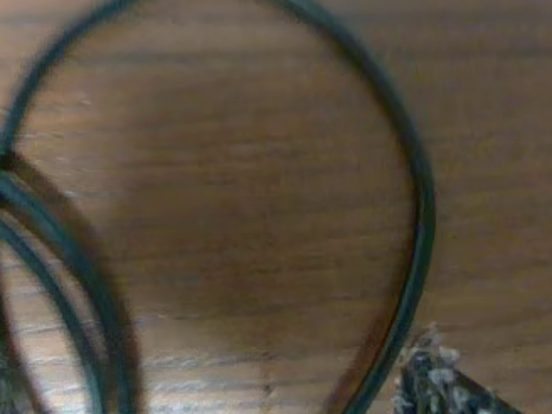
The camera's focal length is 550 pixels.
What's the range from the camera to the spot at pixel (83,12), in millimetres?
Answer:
Roughly 138mm.
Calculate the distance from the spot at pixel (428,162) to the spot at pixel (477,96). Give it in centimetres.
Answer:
Roughly 2.1cm.
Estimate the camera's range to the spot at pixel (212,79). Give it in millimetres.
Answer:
Roughly 140mm.
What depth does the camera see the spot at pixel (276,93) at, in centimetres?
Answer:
Roughly 14.1cm.
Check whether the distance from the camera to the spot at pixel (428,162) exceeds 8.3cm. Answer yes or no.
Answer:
Yes.
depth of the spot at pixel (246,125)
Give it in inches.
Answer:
Roughly 5.5in.
